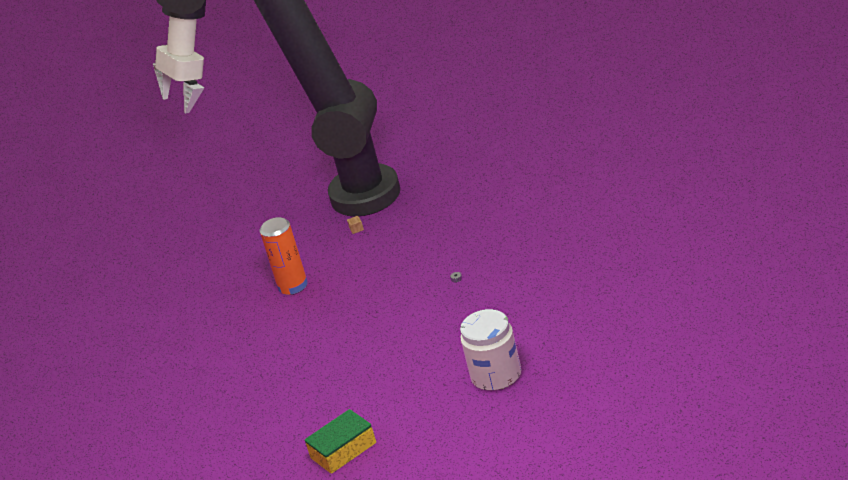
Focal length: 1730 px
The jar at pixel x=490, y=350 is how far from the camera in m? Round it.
2.6
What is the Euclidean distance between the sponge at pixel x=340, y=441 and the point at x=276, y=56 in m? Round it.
1.4
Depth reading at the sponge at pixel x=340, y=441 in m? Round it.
2.6
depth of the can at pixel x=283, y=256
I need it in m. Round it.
3.0
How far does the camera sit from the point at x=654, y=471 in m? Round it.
2.5
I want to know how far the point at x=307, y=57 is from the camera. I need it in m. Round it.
3.0
